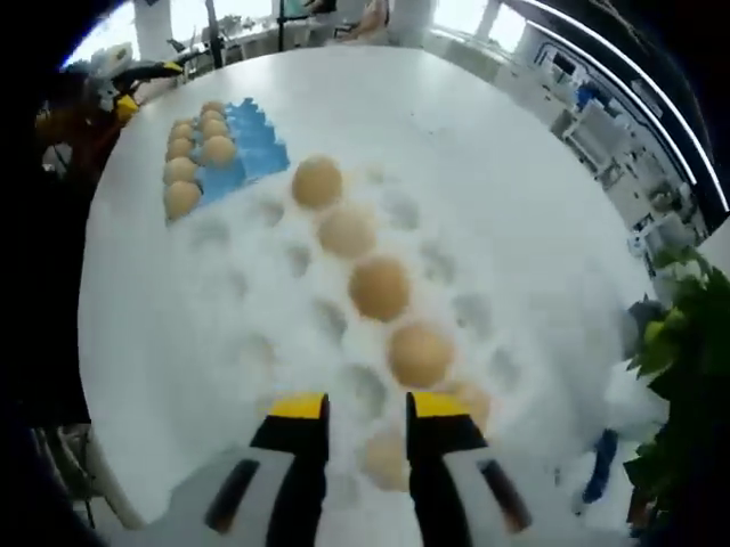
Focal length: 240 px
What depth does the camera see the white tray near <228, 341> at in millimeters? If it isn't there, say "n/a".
137
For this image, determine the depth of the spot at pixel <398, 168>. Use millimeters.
226
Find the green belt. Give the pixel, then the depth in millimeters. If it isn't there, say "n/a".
n/a
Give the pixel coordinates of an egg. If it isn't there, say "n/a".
<386, 459>
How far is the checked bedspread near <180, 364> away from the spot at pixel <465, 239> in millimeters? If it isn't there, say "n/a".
n/a
